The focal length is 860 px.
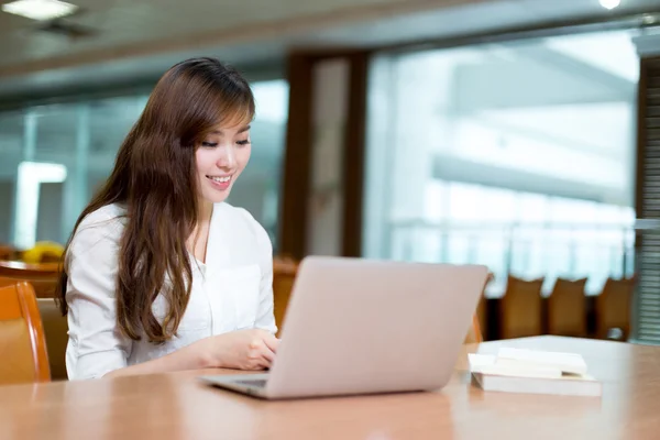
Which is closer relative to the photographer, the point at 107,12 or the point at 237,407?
the point at 237,407

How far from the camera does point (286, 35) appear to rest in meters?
7.30

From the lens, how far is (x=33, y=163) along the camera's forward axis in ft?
35.9

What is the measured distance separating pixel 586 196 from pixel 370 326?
18.7 ft

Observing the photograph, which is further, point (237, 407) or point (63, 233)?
point (63, 233)

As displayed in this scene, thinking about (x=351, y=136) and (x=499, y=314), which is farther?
(x=351, y=136)

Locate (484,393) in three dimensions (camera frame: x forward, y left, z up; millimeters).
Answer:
(1222, -219, -245)

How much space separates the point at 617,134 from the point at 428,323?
5611mm

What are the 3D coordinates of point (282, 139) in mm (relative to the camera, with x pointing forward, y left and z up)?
(8242, 457, 772)

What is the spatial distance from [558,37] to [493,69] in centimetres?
58

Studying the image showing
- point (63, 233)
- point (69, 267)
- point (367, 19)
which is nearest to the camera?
point (69, 267)

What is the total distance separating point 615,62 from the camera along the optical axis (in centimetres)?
638

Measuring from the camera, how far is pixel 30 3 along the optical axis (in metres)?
7.14

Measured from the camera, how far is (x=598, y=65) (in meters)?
6.46

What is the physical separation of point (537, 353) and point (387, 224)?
619cm

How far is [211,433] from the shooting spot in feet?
2.83

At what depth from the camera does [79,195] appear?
10.6 meters

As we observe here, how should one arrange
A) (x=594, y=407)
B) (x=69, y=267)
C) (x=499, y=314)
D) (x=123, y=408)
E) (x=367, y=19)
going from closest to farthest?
1. (x=123, y=408)
2. (x=594, y=407)
3. (x=69, y=267)
4. (x=499, y=314)
5. (x=367, y=19)

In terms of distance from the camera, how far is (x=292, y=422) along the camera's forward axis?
0.94 metres

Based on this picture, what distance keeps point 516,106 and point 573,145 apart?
1.95ft

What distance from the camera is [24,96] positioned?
423 inches

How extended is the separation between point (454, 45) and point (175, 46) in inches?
105

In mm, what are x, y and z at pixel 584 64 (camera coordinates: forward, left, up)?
(6527, -1926, 1177)
